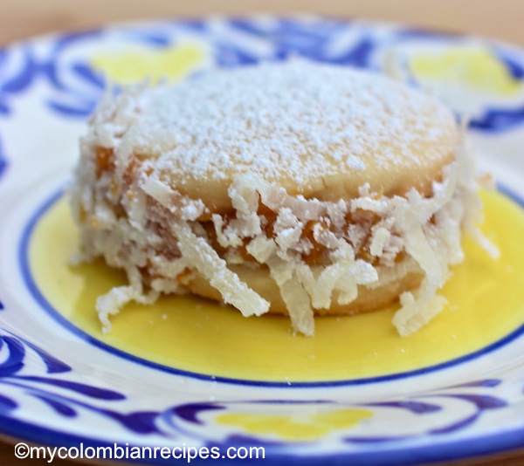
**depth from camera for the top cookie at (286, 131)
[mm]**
It's roughly 153 millimetres from the lens.

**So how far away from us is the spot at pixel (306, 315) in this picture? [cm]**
Its depth is about 14.9 centimetres.

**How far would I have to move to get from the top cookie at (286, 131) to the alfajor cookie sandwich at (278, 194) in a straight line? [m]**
About 0.014 metres apart.

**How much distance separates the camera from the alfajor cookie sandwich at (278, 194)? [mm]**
It's roughly 144 millimetres from the lens.

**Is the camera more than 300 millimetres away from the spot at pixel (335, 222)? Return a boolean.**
False

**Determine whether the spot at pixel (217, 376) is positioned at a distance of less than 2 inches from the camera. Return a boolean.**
False

